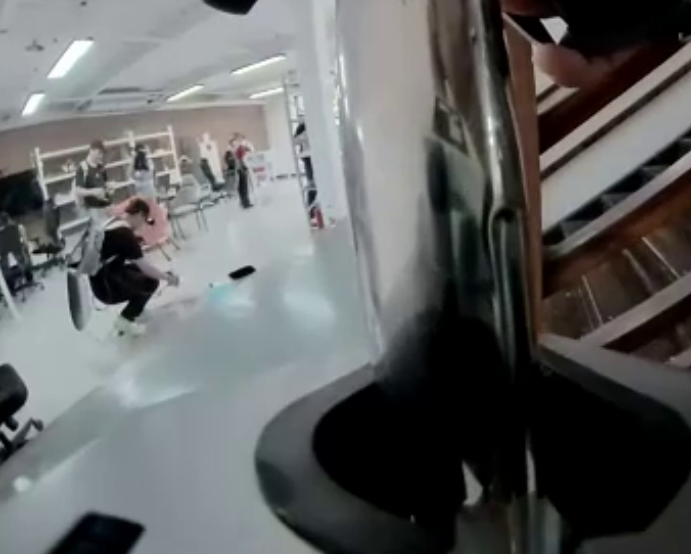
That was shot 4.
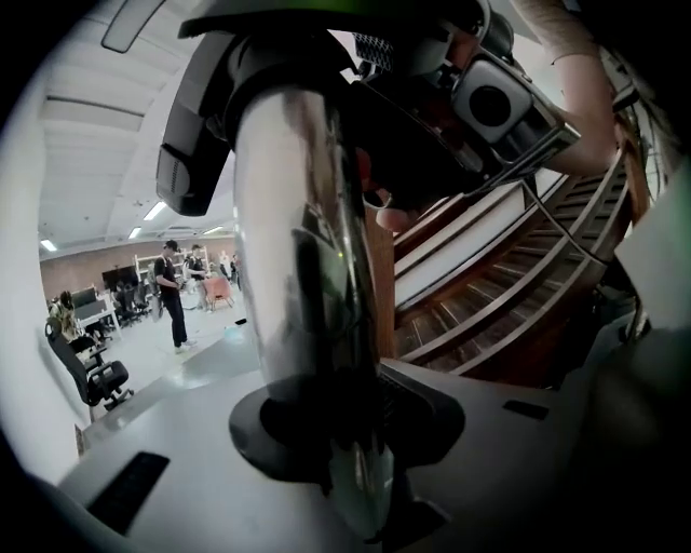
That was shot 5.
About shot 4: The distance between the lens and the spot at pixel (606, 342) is 40.1 centimeters.
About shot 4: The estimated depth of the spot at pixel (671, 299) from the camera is 31.6 centimeters.
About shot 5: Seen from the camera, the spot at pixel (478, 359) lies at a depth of 58.7 centimeters.
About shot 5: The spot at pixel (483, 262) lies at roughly 41.3 centimeters from the camera.
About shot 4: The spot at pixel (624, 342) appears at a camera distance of 38.1 centimeters.
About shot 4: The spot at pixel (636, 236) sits 29.3 centimeters from the camera.
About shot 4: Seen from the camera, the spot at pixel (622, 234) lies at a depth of 30.3 centimeters.
